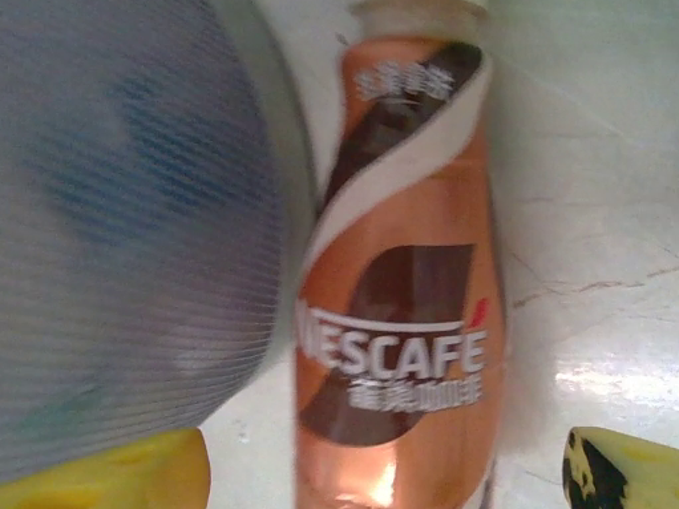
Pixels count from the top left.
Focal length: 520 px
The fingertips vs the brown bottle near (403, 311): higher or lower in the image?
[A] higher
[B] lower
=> B
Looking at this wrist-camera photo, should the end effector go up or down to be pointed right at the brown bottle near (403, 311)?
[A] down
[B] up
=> B
